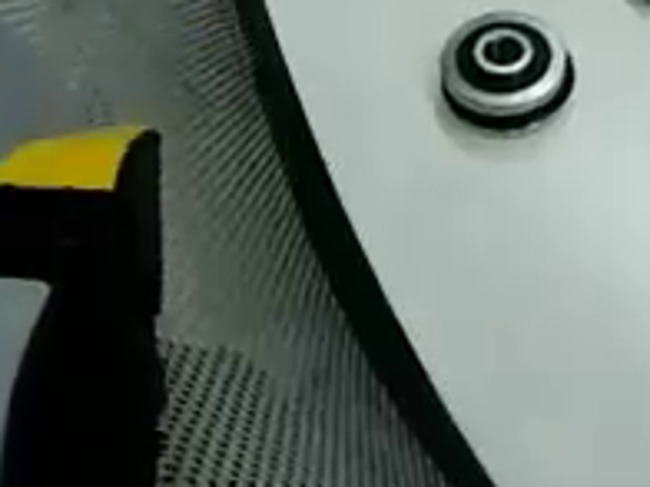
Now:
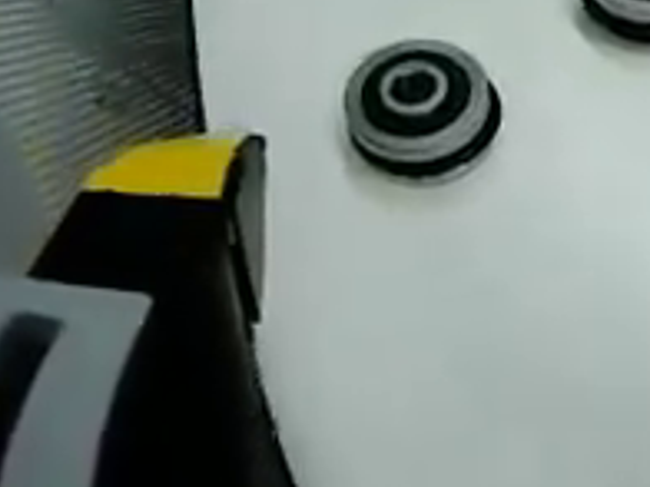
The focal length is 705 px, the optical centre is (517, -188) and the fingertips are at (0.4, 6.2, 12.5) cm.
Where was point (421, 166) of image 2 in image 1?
[508, 120]
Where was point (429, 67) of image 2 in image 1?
[515, 34]
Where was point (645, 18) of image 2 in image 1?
out of view
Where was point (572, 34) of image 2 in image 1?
out of view
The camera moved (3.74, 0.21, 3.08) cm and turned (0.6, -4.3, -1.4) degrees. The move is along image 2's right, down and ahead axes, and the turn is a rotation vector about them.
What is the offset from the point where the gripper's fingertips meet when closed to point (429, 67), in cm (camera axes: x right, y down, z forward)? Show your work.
Match in image 1: (515, 34)
Lens distortion: significant, but it mostly cancels in the depth
Without the rotation = (515, 34) rotated by (-0.6, 4.3, 1.4) degrees = (563, 43)
Disparity in x = 563 - 429 = 134 px
Pixels from centre = 563 - 517 = 46 px
Depth = (focal length * move right - pixels from centre * move ahead) / disparity = (705 * 3.74 - 46 * 3.08) / 134 = (2636.7 - 141.68) / 134 = 2495.02 / 134 = 18.6 cm
Right of the camera: about -2.5 cm
Down from the camera: about 7.2 cm
From the fingertips = (right, down, depth) - fingertips = (-2.5, 7.2, 18.6) - (0.4, 6.2, 12.5) = (-2.9, 1.0, 6.1) cm
Between the fingers? no
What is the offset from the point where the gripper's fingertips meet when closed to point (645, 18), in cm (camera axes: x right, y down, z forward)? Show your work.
Match in image 1: out of view, so can't triangulate
Depth by eye: about 21.0 cm
Right of the camera: about 4.0 cm
Down from the camera: about 6.4 cm
From the fingertips = (right, down, depth) - fingertips = (4.0, 6.4, 21.0) - (0.4, 6.2, 12.5) = (3.6, 0.2, 8.5) cm
Between the fingers? no
